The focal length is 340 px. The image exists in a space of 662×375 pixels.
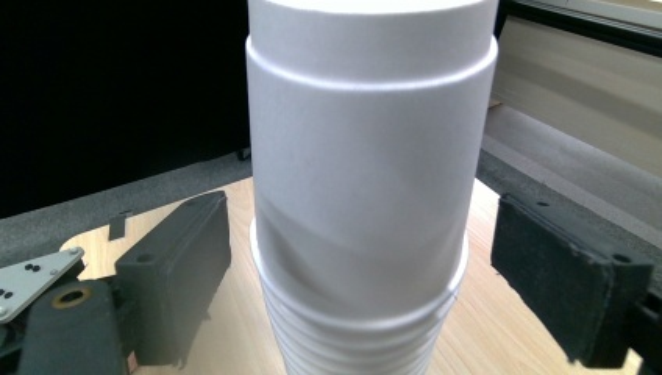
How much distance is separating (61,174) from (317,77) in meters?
1.40

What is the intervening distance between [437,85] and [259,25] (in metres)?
0.04

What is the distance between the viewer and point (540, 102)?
1.39 meters

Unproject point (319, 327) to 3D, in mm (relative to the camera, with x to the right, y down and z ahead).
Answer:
(-4, 48, 117)

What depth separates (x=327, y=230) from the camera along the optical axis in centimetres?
9.2

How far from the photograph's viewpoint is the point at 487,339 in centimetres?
35.4

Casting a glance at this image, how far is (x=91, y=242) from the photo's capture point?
0.47 metres

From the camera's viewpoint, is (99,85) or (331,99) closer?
(331,99)

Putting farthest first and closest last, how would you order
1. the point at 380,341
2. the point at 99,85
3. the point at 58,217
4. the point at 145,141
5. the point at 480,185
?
the point at 58,217
the point at 145,141
the point at 99,85
the point at 480,185
the point at 380,341

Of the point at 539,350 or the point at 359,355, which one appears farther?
the point at 539,350

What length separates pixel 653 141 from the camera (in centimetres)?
111.8

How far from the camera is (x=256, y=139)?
9.6 centimetres

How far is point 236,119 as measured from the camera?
1.32 metres

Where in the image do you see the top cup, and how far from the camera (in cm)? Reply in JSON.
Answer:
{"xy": [367, 157], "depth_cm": 7.8}

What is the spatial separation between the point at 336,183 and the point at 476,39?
44 millimetres

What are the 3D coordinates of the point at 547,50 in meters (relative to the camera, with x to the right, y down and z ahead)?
(0.837, -0.526, 1.300)

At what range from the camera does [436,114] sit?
0.07 meters

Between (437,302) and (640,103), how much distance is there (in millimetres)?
1435
